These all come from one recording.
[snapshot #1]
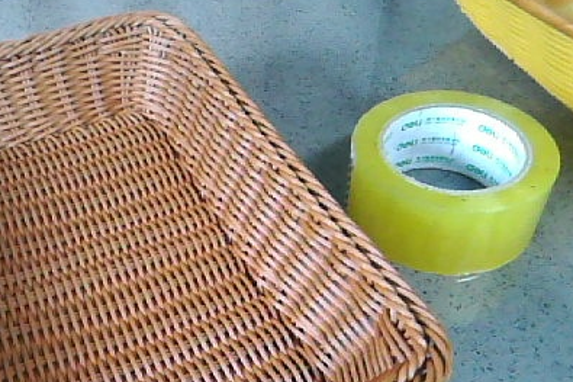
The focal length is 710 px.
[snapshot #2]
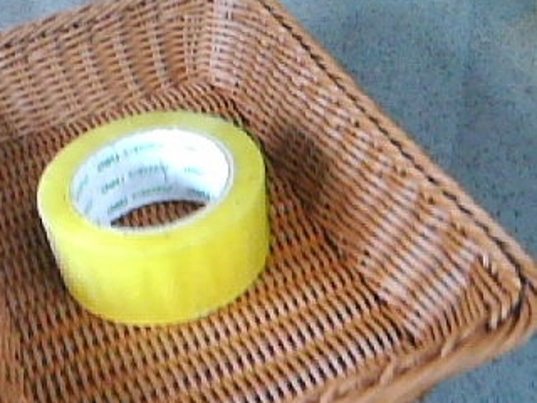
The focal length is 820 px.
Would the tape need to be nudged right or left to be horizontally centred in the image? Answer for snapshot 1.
left
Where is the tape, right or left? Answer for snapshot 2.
left
